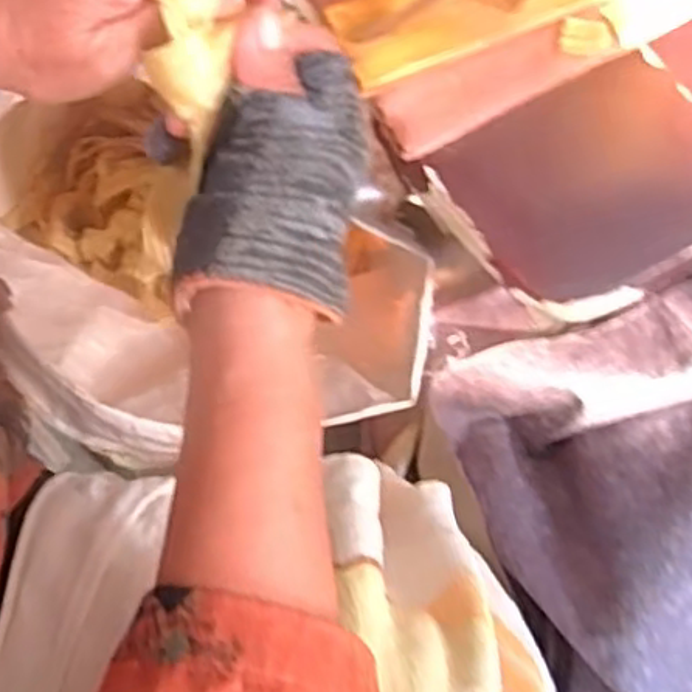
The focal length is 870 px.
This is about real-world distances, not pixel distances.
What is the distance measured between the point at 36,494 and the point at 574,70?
343 mm

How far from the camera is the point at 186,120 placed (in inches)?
12.16

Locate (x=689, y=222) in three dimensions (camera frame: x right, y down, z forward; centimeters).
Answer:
(16.0, -6.2, 44.9)

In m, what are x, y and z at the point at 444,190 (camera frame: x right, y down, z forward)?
(0.047, -0.079, 0.441)

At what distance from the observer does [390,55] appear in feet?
1.372

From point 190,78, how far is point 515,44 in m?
0.208

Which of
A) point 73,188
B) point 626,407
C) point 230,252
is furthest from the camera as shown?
point 73,188

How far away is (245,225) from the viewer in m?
0.293

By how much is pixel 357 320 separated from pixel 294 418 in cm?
37.8

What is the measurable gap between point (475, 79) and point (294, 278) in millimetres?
195

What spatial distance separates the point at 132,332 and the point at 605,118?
35.2 centimetres

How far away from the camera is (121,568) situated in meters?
0.406

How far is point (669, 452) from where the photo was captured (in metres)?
0.648

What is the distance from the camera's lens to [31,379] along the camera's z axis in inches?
18.79

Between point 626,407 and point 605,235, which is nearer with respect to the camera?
point 605,235

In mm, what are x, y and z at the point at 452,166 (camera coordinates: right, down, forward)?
(51, -91, 442)

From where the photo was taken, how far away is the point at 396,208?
1.965ft

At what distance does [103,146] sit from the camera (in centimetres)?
72.7

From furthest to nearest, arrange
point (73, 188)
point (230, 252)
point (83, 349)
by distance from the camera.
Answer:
1. point (73, 188)
2. point (83, 349)
3. point (230, 252)

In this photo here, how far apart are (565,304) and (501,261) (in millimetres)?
35

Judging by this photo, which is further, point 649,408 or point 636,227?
point 649,408

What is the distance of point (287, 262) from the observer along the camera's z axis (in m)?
0.296

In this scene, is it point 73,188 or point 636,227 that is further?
point 73,188
